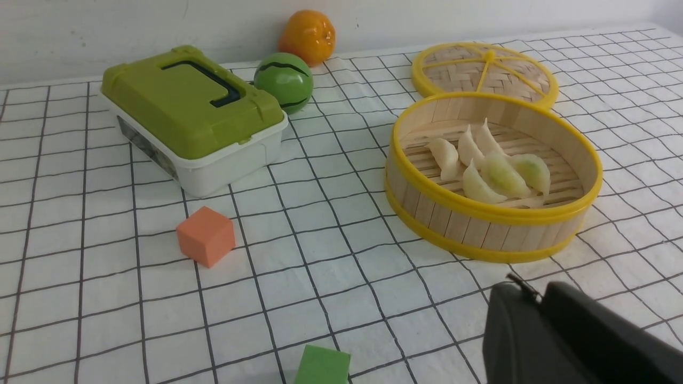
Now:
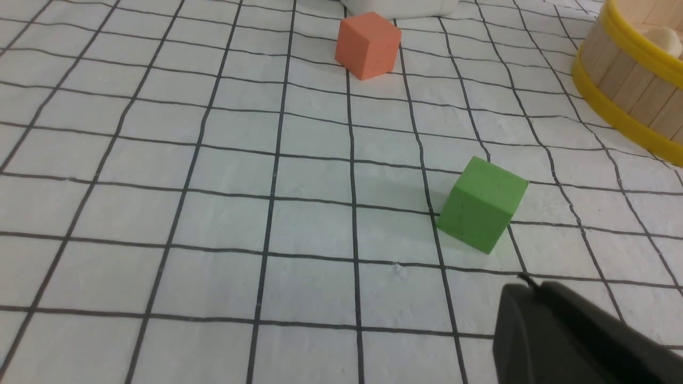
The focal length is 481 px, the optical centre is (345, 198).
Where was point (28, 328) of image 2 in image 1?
out of view
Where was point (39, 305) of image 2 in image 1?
out of view
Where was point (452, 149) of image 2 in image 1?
[297, 317]
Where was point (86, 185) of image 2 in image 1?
out of view
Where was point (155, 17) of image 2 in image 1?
[5, 267]
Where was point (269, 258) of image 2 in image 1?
out of view
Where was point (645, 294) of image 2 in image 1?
out of view
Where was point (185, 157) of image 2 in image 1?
out of view
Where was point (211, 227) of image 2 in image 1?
out of view
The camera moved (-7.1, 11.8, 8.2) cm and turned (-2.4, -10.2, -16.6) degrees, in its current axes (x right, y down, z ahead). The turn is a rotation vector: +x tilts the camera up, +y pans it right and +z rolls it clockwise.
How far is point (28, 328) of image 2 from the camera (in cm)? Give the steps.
Match in image 1: out of view, so can't triangulate
Depth by eye ≈ 20.2 cm
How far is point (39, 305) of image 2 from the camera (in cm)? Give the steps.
Match in image 1: out of view, so can't triangulate
Depth by eye ≈ 21.0 cm
